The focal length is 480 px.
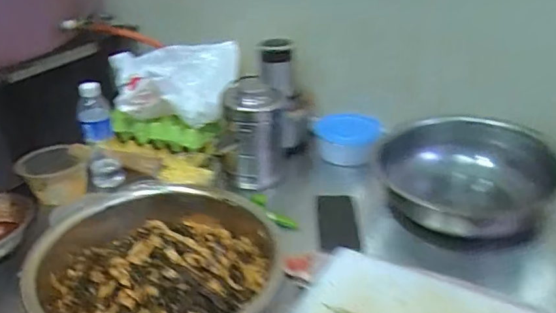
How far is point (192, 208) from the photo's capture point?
0.86 m

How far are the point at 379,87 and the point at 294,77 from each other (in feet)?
0.66

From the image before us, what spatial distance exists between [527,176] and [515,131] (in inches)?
3.61

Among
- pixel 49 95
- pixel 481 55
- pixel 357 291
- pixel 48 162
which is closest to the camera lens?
pixel 357 291

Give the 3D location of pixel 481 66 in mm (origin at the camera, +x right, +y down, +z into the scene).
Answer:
(400, -174, 1006)

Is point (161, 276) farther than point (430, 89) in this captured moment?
No

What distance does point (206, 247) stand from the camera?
730 mm

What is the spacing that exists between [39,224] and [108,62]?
575 millimetres

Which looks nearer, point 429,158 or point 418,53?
point 418,53

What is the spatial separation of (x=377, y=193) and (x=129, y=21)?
2.837ft

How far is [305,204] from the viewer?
105.0 cm

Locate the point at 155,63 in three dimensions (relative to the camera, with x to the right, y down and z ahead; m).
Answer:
(-0.347, -0.261, 1.370)

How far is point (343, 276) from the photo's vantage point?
79.4 centimetres

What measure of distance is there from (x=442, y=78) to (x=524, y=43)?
0.15 metres

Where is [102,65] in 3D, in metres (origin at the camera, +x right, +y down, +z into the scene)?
(-0.496, -0.256, 1.362)

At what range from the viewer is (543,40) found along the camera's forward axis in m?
0.98

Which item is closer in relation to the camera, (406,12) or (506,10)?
(406,12)

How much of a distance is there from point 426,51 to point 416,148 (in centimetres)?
20.4

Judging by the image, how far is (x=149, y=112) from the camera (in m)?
1.19

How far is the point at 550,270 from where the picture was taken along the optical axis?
81.2 centimetres

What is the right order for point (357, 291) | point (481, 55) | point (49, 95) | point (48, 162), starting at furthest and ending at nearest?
point (49, 95)
point (48, 162)
point (481, 55)
point (357, 291)

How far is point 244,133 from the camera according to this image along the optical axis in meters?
1.00

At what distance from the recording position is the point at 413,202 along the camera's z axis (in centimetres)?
87.8
